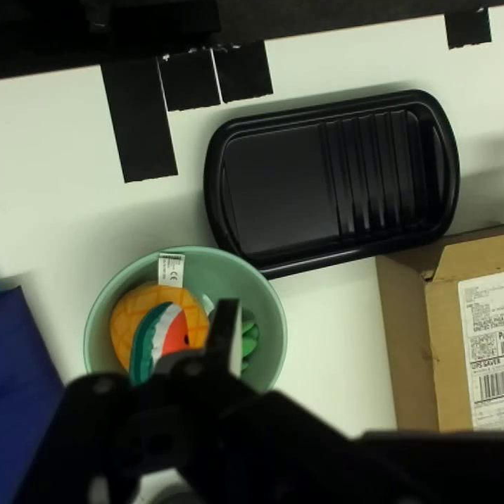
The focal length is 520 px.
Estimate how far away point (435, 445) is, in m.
0.094
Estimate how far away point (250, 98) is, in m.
0.491
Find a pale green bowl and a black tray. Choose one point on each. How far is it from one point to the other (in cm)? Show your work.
Pale green bowl: at (220, 276), depth ≈ 46.8 cm
Black tray: at (333, 175), depth ≈ 51.4 cm
Gap across the image ≈ 14.5 cm
Depth gap = 51.4 − 46.8 = 4.6 cm
Distance = √(gap across the image² + depth gap²) = √(14.5² + 4.6²) = 15.2 cm
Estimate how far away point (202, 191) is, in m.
0.498
